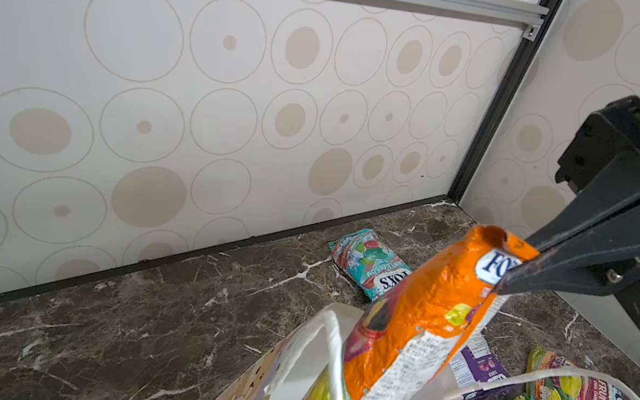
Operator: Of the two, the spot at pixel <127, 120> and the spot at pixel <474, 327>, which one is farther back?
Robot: spot at pixel <127, 120>
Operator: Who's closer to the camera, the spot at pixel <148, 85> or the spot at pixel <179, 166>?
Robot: spot at pixel <148, 85>
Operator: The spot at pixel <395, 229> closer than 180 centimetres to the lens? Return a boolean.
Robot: true
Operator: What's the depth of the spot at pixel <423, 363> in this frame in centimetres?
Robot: 15.8
